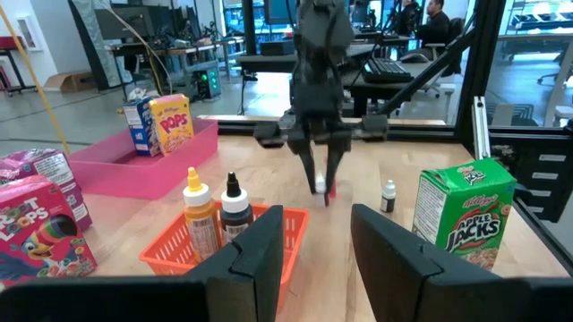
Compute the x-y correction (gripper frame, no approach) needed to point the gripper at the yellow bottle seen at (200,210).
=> left: 10.6 cm, down: 9.8 cm
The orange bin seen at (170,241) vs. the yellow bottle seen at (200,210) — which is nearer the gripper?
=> yellow bottle
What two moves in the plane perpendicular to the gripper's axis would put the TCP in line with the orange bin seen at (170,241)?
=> left: 14.3 cm, down: 13.7 cm
